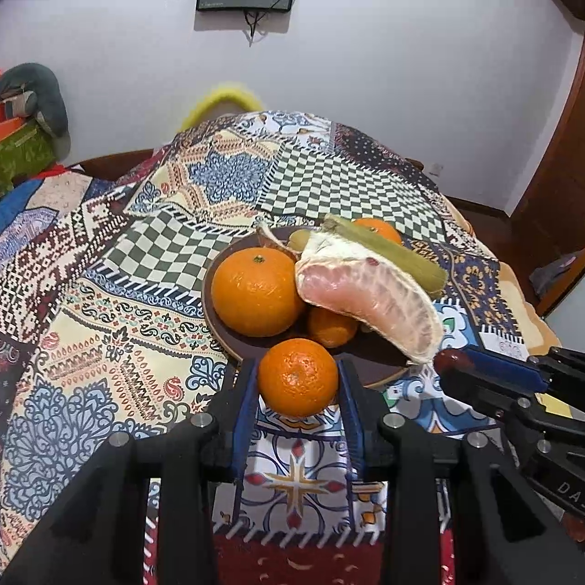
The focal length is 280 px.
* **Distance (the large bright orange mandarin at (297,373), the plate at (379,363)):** 104 mm
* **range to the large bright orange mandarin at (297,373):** 103 mm
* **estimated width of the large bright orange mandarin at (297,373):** 32 mm
